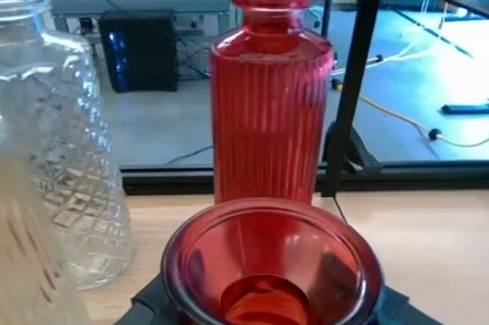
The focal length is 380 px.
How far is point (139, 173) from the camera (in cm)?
33.7
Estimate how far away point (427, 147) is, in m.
2.10
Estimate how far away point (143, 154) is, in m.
2.04
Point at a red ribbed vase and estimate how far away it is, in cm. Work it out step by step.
Pixel: (274, 106)
Opposite edges: (211, 100), (325, 102)
Size in the image = √((325 - 211)² + (102 - 100)²) = 114 px
Physical size ≈ 4.1 cm
Distance from the camera = focal length × physical size / size in the image = 380 × 4.1 / 114 = 13.7 cm
